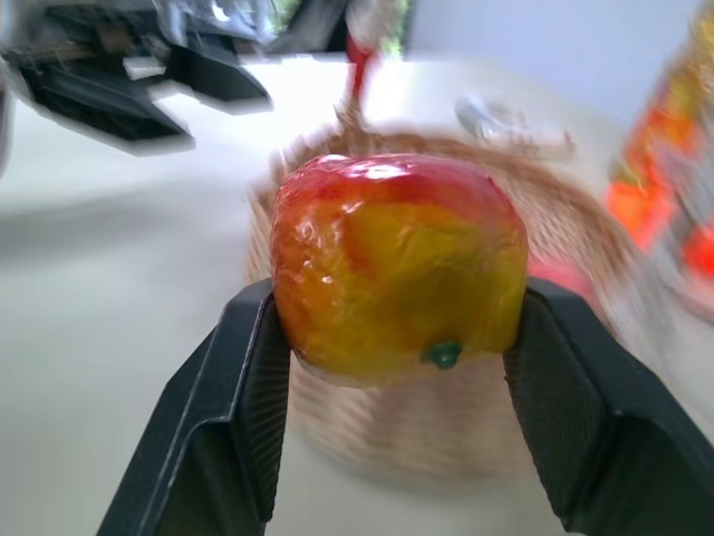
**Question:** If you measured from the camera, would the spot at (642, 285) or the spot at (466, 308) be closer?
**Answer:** spot at (466, 308)

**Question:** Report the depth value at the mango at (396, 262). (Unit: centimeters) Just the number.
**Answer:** 7.2

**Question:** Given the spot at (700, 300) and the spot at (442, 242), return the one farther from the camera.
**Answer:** spot at (700, 300)

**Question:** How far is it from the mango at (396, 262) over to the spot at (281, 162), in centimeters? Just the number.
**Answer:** 18.4

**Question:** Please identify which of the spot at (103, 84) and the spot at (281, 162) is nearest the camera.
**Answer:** spot at (103, 84)

